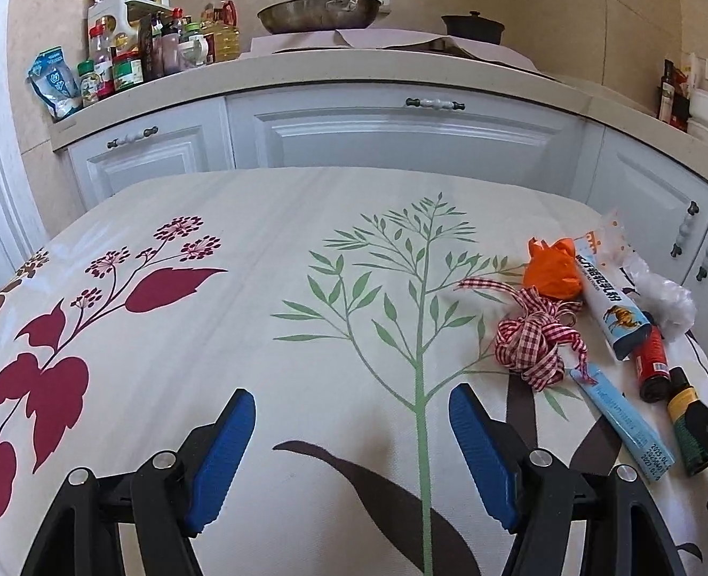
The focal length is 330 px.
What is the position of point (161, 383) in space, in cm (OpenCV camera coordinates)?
(-10.6, 5.1, 15.2)

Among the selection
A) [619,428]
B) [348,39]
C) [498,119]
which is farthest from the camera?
[498,119]

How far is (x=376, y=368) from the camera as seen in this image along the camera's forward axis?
16.3 centimetres

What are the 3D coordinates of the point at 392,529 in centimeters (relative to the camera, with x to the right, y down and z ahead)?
(1.5, 9.1, 10.0)

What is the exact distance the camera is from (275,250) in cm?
25.4

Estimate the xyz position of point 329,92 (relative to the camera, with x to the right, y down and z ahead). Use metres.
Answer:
(-0.042, -0.358, 0.519)

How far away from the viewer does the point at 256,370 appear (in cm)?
16.1

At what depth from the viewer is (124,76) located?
0.436m

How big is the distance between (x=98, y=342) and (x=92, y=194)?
1.943 ft

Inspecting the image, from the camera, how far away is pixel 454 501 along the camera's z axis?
107 mm

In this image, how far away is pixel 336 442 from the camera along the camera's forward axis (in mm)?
131

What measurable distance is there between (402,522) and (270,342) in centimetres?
11.7

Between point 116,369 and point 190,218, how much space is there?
205 millimetres

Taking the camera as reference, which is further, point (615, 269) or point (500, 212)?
point (500, 212)

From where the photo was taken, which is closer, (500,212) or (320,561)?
(320,561)

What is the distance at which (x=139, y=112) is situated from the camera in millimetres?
458

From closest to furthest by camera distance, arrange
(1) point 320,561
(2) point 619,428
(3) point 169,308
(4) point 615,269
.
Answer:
(1) point 320,561, (2) point 619,428, (3) point 169,308, (4) point 615,269

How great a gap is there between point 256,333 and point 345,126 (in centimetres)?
51.0

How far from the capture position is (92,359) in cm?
16.2

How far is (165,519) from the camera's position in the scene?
4.8 centimetres

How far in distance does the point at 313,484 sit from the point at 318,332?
0.287 ft

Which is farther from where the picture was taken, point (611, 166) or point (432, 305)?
point (611, 166)
